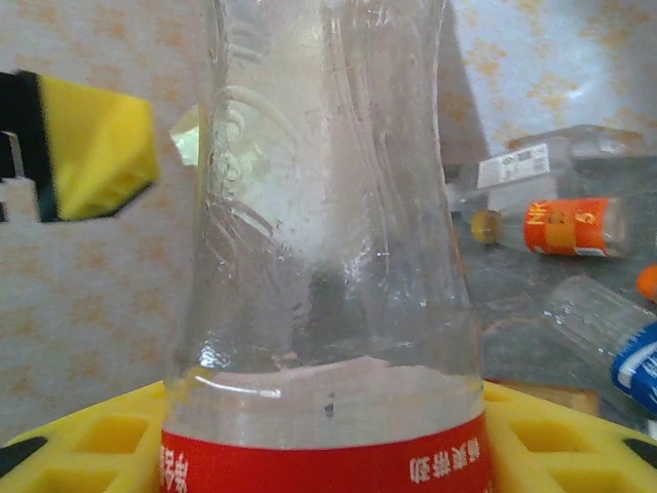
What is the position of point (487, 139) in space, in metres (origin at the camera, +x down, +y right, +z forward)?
(-0.159, 0.236, 0.612)

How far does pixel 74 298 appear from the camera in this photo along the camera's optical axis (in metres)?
0.646

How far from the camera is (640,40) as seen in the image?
404 mm

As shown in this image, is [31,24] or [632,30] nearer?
[632,30]

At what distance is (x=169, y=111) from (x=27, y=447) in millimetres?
736

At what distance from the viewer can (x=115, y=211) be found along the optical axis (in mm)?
171

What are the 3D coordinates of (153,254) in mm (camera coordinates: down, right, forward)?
(20, -321, 716)

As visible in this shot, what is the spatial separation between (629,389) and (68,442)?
343 mm

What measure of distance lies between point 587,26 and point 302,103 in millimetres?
501

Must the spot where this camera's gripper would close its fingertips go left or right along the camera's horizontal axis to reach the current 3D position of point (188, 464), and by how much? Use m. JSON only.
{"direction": "left", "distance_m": 0.020}

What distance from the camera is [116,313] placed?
69.0cm

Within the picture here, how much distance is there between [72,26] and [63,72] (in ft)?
0.234

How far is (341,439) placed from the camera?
1.85 inches

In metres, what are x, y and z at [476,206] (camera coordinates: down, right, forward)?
(-0.047, 0.188, 0.522)

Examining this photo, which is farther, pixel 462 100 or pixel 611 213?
pixel 462 100

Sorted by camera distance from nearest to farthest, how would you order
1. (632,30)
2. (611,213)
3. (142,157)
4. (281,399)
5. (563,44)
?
(281,399), (142,157), (611,213), (632,30), (563,44)

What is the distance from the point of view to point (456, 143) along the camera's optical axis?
0.657m

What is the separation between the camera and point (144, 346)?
2.382ft

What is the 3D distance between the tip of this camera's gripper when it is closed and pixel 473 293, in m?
0.409

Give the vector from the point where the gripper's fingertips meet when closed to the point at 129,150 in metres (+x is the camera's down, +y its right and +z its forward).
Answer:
(-0.069, -0.075, 0.053)

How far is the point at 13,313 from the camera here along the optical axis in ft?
1.966

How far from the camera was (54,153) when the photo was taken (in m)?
0.160

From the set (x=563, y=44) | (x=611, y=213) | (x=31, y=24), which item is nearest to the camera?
(x=611, y=213)

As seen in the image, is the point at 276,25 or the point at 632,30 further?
the point at 632,30

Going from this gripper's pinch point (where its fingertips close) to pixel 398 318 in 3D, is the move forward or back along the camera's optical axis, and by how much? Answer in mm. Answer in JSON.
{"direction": "back", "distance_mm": 35}

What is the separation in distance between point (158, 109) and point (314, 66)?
727mm
